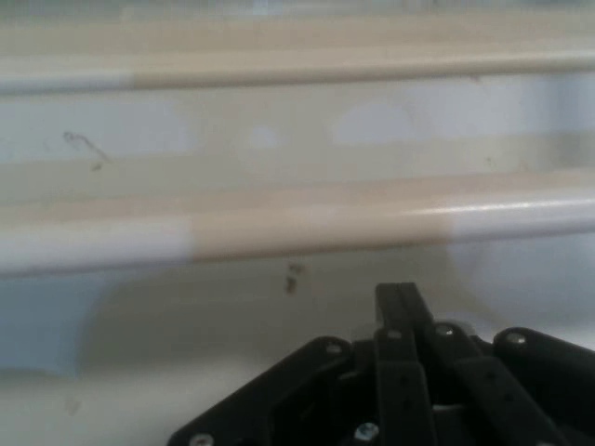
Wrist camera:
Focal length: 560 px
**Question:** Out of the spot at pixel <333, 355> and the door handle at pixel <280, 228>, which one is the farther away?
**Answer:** door handle at pixel <280, 228>

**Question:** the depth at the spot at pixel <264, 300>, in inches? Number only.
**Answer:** 10.5

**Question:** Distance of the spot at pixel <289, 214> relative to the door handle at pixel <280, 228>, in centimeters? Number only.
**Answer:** 0.5

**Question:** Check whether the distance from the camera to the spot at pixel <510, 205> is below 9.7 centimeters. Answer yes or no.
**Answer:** no

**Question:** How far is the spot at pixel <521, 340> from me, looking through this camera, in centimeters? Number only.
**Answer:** 13.7

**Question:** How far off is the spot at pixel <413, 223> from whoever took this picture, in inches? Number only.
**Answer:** 6.1

